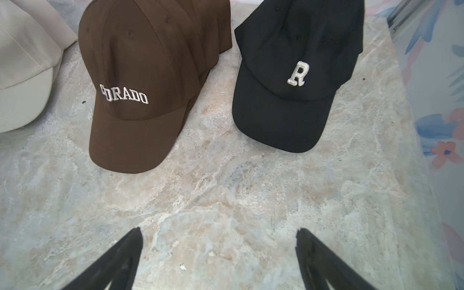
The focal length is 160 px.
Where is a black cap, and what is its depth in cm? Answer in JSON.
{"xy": [300, 38], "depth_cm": 23.8}
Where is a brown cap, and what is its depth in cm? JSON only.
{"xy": [142, 44], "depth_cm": 19.7}
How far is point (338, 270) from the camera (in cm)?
6.2
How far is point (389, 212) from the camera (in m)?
0.25
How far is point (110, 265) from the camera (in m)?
0.07
